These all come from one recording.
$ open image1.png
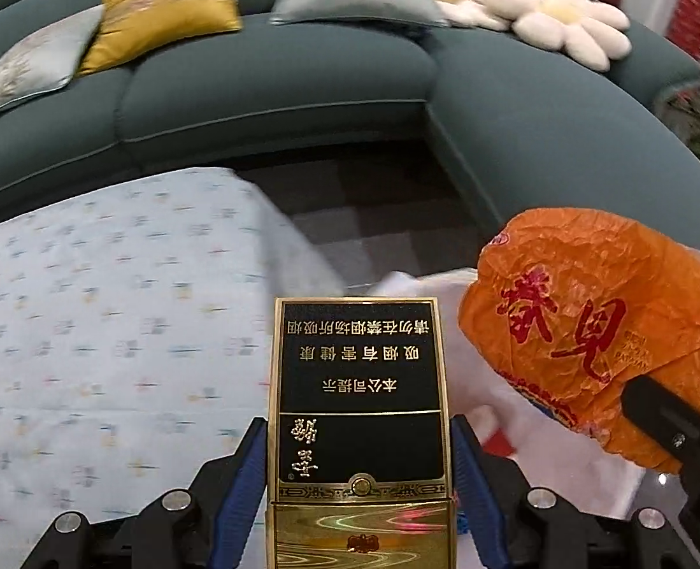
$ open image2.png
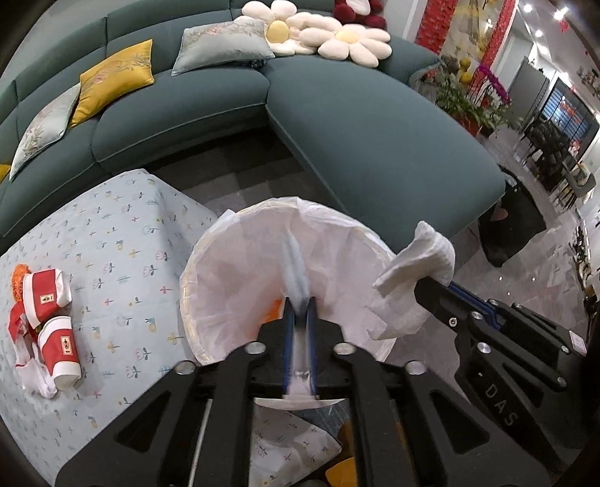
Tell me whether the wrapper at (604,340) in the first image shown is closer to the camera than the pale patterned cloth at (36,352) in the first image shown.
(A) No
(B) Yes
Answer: (B)
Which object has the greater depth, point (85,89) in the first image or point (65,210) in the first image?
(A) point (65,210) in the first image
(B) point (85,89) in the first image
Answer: (B)
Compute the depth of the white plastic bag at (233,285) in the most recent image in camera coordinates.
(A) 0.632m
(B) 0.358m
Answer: (B)
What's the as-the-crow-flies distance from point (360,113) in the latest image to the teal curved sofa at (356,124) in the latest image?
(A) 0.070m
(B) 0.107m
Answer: (A)
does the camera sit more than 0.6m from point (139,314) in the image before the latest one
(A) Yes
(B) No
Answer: (B)
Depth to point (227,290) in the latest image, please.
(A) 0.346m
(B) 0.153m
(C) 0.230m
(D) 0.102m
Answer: (A)
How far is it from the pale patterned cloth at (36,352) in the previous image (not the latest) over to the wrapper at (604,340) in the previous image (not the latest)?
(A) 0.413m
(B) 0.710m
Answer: (A)
